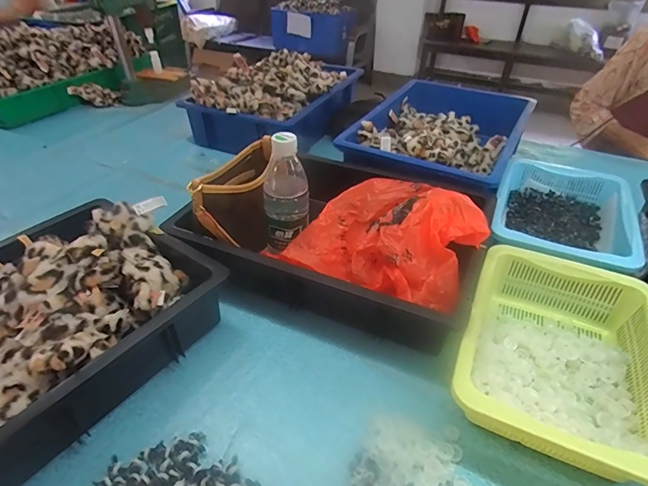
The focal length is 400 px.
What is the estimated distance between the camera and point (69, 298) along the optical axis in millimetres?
475

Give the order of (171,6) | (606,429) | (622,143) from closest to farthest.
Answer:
(606,429), (622,143), (171,6)

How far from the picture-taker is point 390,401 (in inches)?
18.58

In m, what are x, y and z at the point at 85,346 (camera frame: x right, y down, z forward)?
(-0.246, 0.107, 0.417)

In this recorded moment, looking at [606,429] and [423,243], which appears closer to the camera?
[606,429]

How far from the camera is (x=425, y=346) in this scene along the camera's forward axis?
53.3 cm

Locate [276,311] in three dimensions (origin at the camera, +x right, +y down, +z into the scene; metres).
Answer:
(-0.068, 0.098, 0.579)

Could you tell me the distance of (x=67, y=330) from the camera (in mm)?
440

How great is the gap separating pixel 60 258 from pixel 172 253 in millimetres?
135

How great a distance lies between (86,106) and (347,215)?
38.65 inches

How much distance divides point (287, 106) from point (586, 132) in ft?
3.081

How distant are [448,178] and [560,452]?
47.1 cm

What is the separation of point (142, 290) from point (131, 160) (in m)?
0.545

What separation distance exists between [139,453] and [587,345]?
543 millimetres

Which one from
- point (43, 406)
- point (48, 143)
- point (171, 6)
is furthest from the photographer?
point (171, 6)

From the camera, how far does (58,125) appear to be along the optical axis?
1.040 m

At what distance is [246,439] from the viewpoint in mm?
436

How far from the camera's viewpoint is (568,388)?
47.2 cm

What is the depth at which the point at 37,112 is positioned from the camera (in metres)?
1.100

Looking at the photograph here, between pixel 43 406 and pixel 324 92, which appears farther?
pixel 324 92

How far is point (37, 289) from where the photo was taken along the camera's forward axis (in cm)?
46.5

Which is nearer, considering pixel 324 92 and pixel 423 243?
pixel 423 243

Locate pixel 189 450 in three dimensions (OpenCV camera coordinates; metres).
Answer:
(-0.139, 0.215, 0.419)
